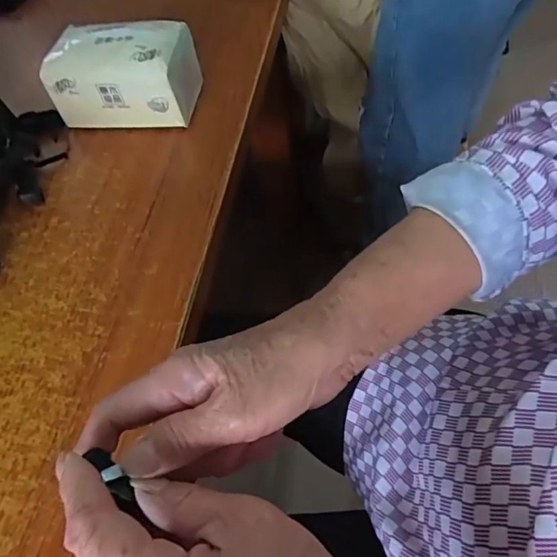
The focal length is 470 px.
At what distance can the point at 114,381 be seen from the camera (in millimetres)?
343

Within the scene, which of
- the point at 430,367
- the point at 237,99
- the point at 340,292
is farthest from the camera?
the point at 237,99

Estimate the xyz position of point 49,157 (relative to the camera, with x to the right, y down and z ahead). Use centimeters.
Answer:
(-23.4, -12.4, 48.4)

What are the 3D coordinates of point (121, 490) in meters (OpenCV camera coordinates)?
(-0.070, 0.095, 0.212)

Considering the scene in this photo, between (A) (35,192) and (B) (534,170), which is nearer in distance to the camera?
(B) (534,170)

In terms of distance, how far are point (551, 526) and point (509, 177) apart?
0.183 m

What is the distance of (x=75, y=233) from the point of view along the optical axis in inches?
16.82

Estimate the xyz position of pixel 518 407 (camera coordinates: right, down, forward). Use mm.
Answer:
(140, 75, 276)

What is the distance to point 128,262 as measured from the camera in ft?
1.322

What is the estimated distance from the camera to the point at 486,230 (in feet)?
0.866

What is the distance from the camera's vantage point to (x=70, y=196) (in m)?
0.454

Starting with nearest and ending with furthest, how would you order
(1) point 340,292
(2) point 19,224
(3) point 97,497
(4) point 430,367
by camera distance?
(3) point 97,497 → (1) point 340,292 → (4) point 430,367 → (2) point 19,224

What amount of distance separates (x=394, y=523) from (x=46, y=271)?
1.125 ft

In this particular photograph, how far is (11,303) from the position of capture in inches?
15.43

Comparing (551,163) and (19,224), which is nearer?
(551,163)

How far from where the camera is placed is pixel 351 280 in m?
0.241

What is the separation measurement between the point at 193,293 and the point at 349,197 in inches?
26.55

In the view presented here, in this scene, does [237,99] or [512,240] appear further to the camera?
[237,99]

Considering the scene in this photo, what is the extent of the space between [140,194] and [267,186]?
509mm

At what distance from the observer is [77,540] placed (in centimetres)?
17.5

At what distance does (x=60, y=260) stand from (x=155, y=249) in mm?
84

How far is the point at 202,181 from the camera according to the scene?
44.8cm

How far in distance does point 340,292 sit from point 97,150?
1.186ft
